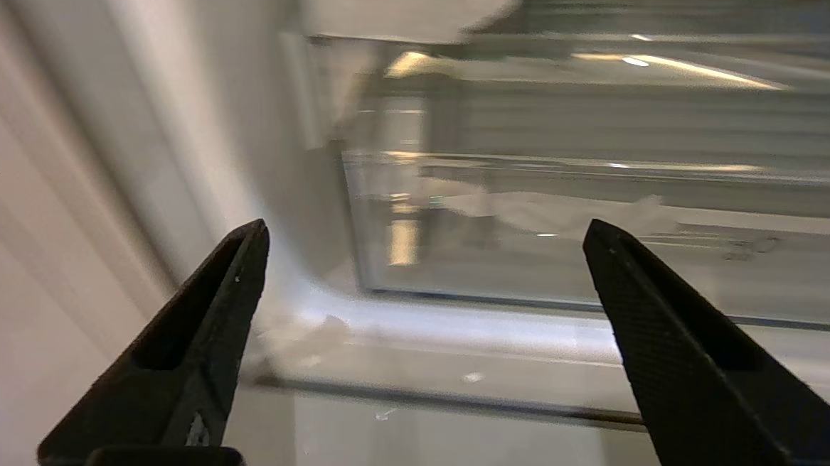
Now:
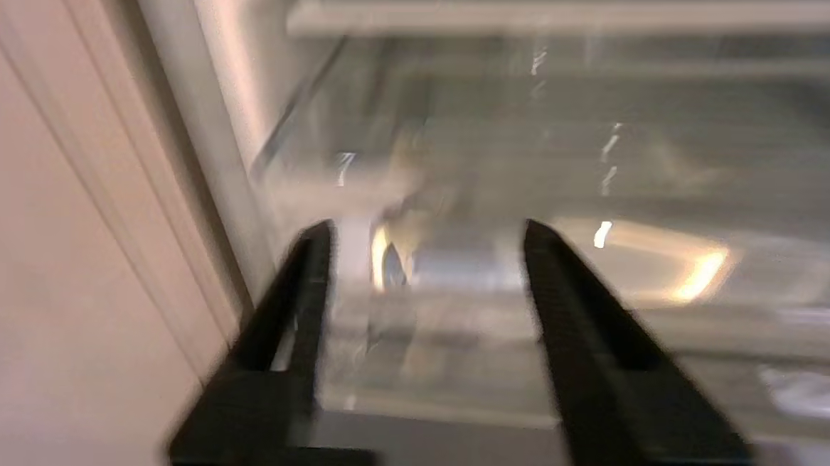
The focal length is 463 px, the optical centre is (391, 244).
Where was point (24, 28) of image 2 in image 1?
out of view
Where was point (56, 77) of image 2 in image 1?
out of view
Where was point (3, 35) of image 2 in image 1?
out of view
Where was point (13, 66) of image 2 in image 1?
out of view
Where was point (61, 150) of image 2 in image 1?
out of view
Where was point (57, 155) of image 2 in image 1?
out of view
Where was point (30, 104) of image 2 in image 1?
out of view
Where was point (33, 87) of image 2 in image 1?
out of view
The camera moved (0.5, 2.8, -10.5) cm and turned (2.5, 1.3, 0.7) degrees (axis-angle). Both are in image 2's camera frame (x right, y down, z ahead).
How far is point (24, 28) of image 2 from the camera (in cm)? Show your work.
In image 1: out of view, so can't triangulate
Estimated depth: about 23.9 cm
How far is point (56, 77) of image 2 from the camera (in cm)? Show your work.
In image 1: out of view, so can't triangulate
Estimated depth: about 25.7 cm
